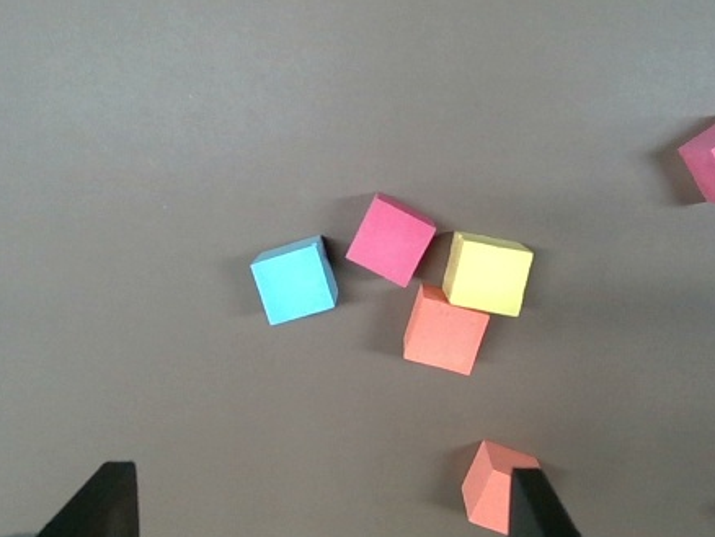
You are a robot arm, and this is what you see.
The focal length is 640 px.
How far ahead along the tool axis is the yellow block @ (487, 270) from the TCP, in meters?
0.395 m
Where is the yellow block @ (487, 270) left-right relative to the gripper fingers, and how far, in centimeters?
11.7 cm to the right
